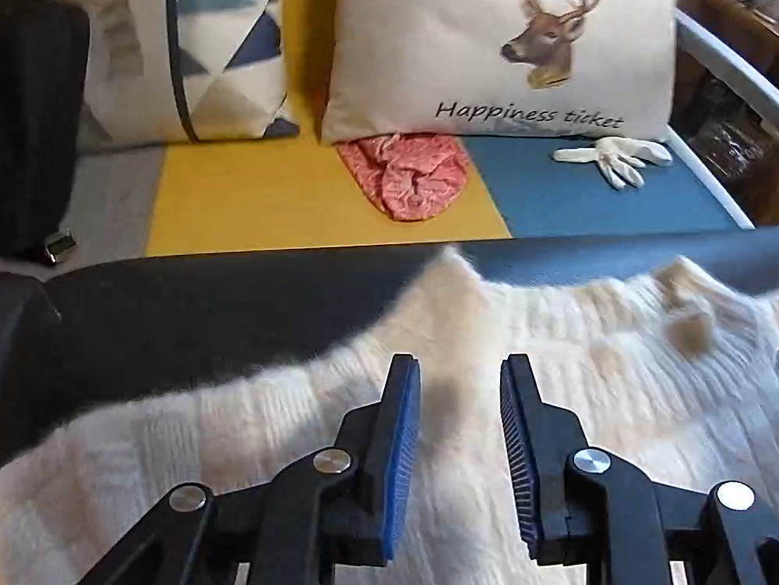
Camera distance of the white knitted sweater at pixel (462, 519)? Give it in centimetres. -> Close to 12.3 centimetres.
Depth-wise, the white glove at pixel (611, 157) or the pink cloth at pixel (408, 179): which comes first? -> The pink cloth, by the look of it.
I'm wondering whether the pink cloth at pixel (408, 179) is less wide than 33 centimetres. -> yes
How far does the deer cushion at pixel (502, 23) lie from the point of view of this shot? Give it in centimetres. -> Roughly 51.7 centimetres.
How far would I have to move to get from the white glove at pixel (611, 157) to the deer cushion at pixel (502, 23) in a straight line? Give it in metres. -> Best guess: 0.244 metres.
